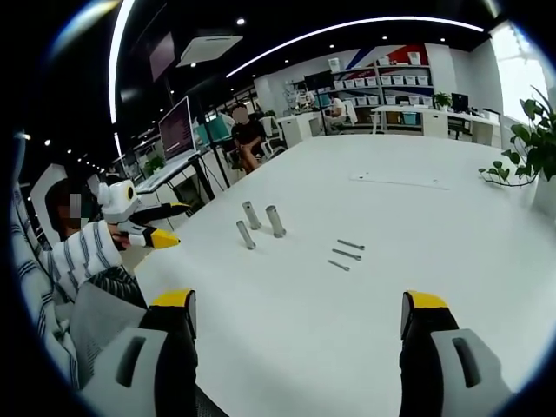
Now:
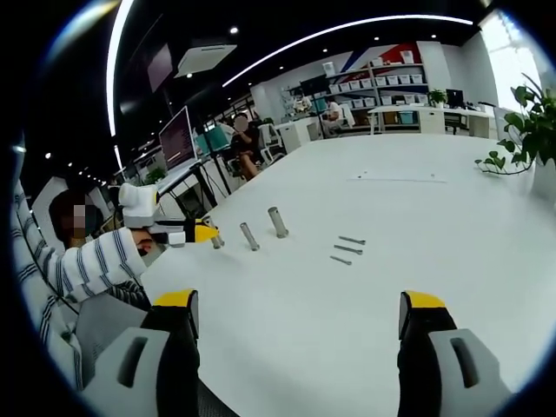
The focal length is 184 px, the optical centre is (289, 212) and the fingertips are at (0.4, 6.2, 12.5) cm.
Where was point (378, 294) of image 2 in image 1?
[375, 301]
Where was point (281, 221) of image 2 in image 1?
[278, 220]
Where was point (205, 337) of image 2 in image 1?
[202, 337]
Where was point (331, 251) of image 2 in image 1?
[329, 255]
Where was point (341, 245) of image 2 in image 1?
[339, 249]
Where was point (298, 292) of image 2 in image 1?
[294, 296]
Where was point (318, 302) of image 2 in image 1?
[314, 308]
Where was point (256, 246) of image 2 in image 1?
[252, 245]
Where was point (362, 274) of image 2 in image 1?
[361, 279]
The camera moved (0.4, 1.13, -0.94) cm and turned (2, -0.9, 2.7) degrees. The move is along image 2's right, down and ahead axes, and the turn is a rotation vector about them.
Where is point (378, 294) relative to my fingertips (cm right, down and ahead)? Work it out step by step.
Match in image 1: (375, 301)
Lens distortion: too large to triangulate
Depth ≈ 20.6 cm
Right of the camera ≈ 11.7 cm
Down from the camera ≈ 10.7 cm
From the fingertips = (right, down, depth) - fingertips = (11.7, 10.7, 20.6) - (0.4, 6.2, 12.5) = (11.3, 4.5, 8.1) cm
Would closing now pinch that exact spot? no
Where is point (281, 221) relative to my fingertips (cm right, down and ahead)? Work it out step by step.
Match in image 1: (278, 220)
Lens distortion: small
Corrected for the turn = (278, 220) rotated by (-2, 0.9, -2.7) degrees = (281, 227)
Parallax in y = 227 - 221 = 6 px, too small to triangulate
Depth ≈ 36.6 cm
Right of the camera = (x - centre x) * depth / focal length = (281 - 289) * 36.6 / 184 = -1.6 cm
Down from the camera = (y - centre y) * depth / focal length = (221 - 212) * 36.6 / 184 = 1.8 cm
From the fingertips = (right, down, depth) - fingertips = (-1.6, 1.8, 36.6) - (0.4, 6.2, 12.5) = (-2.0, -4.4, 24.1) cm
Would closing now pinch that exact spot? no
